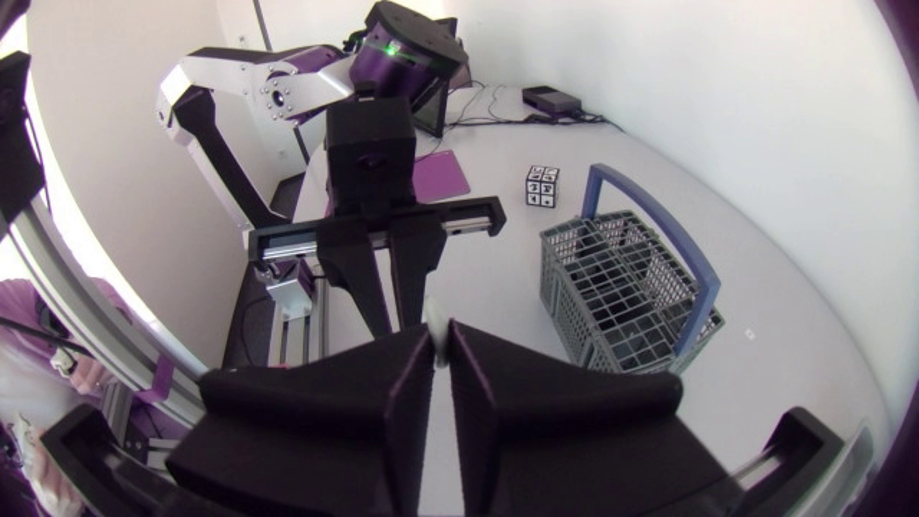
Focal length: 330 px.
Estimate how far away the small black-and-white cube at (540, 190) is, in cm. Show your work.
Actual span ≈ 8.0 cm
Edges: (539, 205), (543, 166)
Apparent span = √((543 - 539)² + (205 - 166)²) = 39 px
Depth = focal length · actual span / apparent span = 330 · 8.0 / 39 = 67.7 cm
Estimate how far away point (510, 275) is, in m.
0.521
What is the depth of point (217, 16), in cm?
168.1
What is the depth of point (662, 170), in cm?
68.8
